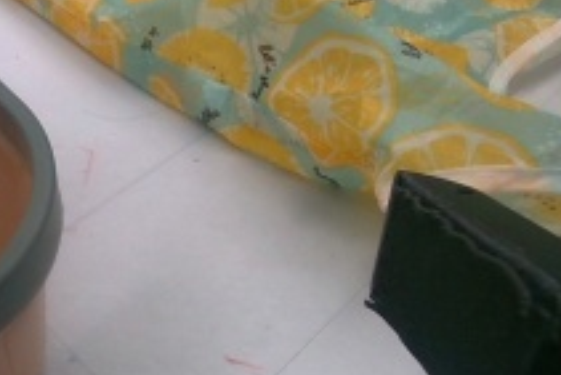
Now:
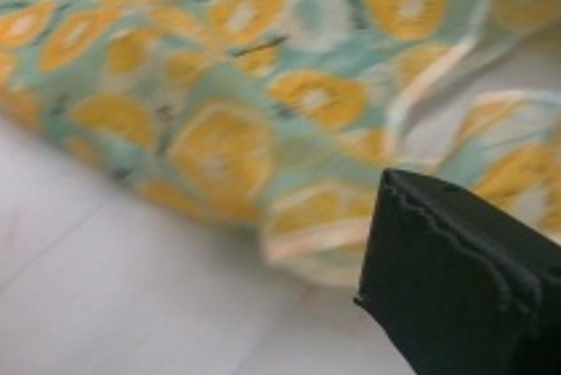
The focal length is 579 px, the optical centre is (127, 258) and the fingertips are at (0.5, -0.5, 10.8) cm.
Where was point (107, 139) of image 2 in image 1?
[197, 78]
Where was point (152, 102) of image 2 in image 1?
[254, 39]
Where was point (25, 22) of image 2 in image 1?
out of view
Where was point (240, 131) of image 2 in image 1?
[357, 69]
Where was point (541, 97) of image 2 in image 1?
out of view
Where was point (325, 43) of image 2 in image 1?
[423, 4]
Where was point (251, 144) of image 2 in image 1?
[369, 82]
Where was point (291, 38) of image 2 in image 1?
out of view
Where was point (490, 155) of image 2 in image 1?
out of view
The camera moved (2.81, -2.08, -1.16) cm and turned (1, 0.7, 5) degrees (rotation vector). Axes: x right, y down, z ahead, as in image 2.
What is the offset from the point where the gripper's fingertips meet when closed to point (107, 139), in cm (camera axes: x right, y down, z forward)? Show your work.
In image 1: (197, 78)
Lens distortion: small
Without the rotation = (197, 78) rotated by (-1, -0.7, -5) degrees = (174, 84)
Parallax in x = 174 − 107 = 67 px
Pixels from centre = 174 − 127 = 47 px
Depth = (focal length × move right − pixels from centre × move ahead) ÷ parallax = (579 × 2.81 − 47 × (-1.16)) ÷ 67 = (1626.99 − (-54.52)) ÷ 67 = 1681.51 ÷ 67 = 25.1 cm
Right of the camera = (x − centre x) × depth ÷ focal length = (107 − 127) × 25.1 ÷ 579 = -0.9 cm
Down from the camera = (y − centre y) × depth ÷ focal length = (139 − 258) × 25.1 ÷ 579 = -5.2 cm
Offset = (right, down, depth) − fingertips = (-0.9, -5.2, 25.1) − (0.5, -0.5, 10.8) = (-1.4, -4.7, 14.3) cm
If I closed now, would that point be between the fingertips? no
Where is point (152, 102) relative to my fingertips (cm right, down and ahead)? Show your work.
In image 1: (254, 39)
Lens distortion: small
Without the rotation = (254, 39) rotated by (-1, -0.7, -5) degrees = (227, 41)
Parallax in x = 227 − 152 = 75 px
Pixels from centre = 227 − 127 = 100 px
Depth = (focal length × move right − pixels from centre × move ahead) ÷ parallax = (579 × 2.81 − 100 × (-1.16)) ÷ 75 = (1626.99 − (-116)) ÷ 75 = 1742.99 ÷ 75 = 23.2 cm
Right of the camera = (x − centre x) × depth ÷ focal length = (152 − 127) × 23.2 ÷ 579 = 1.0 cm
Down from the camera = (y − centre y) × depth ÷ focal length = (102 − 258) × 23.2 ÷ 579 = -6.3 cm
Offset = (right, down, depth) − fingertips = (1.0, -6.3, 23.2) − (0.5, -0.5, 10.8) = (0.5, -5.8, 12.4) cm
If I closed now, would that point be between the fingertips? no
